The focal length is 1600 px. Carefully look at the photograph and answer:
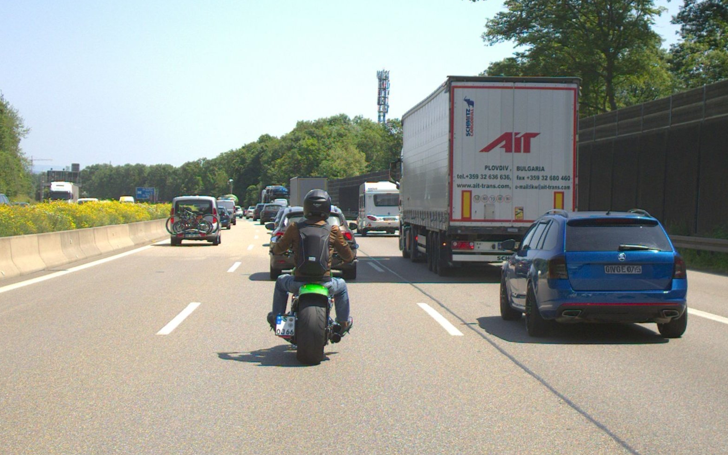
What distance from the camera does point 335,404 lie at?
12318mm

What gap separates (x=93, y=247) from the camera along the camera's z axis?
141 feet

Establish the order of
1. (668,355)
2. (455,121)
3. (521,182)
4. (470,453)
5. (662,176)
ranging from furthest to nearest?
(662,176) > (455,121) > (521,182) > (668,355) > (470,453)

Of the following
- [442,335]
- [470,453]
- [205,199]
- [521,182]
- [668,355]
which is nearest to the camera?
[470,453]

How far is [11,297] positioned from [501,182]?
10.1 metres

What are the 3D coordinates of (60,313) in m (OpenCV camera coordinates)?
(-4.18, 1.17, 21.99)

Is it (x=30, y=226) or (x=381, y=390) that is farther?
(x=30, y=226)

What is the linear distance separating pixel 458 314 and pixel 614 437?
11479mm

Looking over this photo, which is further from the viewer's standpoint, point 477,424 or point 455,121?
point 455,121

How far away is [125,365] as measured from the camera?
1507cm

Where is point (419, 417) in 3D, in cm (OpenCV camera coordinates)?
(40, 136, 1145)

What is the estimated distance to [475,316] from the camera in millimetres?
21964

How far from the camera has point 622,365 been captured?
607 inches

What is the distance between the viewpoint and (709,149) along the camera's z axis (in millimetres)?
47218

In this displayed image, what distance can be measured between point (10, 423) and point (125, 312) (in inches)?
441

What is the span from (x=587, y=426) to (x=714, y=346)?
6840 millimetres

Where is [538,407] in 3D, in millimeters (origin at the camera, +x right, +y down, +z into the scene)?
(1331, 1368, 12221)

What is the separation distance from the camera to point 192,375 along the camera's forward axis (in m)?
14.2

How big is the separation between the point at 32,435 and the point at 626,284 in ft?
27.7

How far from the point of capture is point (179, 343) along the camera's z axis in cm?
1742

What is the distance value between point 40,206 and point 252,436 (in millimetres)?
30591

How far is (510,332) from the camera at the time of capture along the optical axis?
763 inches

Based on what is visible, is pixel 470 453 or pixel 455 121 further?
pixel 455 121
